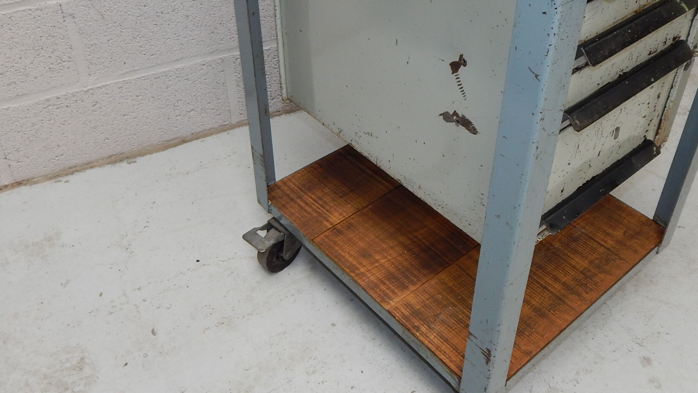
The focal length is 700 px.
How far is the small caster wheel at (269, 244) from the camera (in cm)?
130.6
